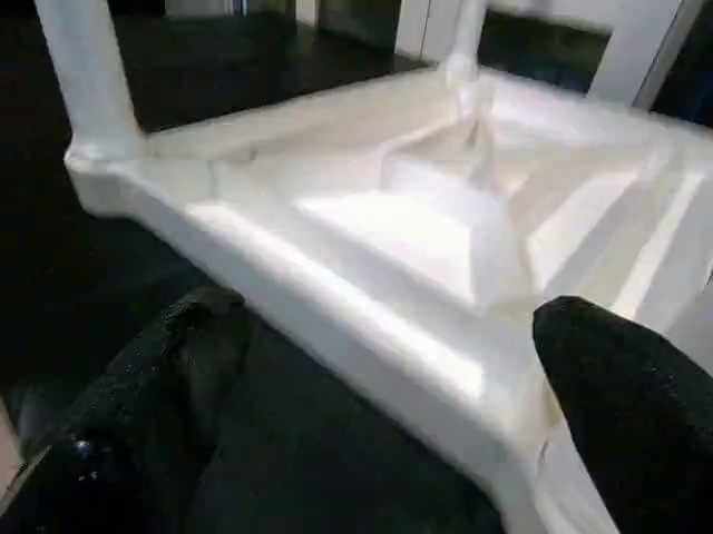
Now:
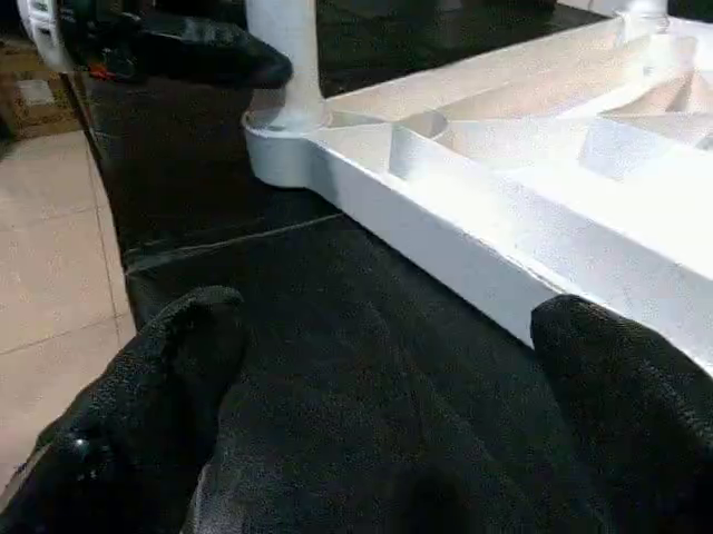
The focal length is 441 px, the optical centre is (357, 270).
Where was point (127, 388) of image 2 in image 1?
on the gripper
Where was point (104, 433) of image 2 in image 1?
on the gripper
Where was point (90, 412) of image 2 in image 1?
on the gripper
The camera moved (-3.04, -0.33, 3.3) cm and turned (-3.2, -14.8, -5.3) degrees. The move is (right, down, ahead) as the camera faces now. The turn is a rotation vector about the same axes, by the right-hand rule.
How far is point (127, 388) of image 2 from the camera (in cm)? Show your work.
Match in image 1: it moves with the camera, so can't triangulate
Depth by eye ≈ 7.3 cm
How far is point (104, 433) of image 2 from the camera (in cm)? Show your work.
Match in image 1: it moves with the camera, so can't triangulate
Depth by eye ≈ 6.6 cm
